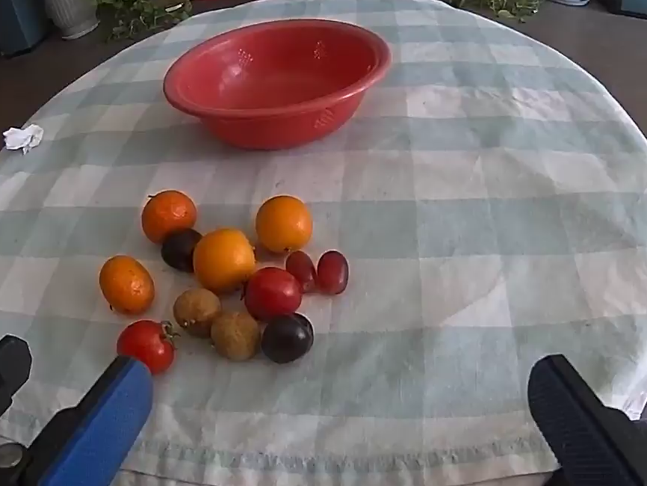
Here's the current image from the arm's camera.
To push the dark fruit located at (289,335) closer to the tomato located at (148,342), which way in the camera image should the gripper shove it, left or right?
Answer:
left
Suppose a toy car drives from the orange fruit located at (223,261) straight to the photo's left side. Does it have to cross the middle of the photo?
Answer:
no
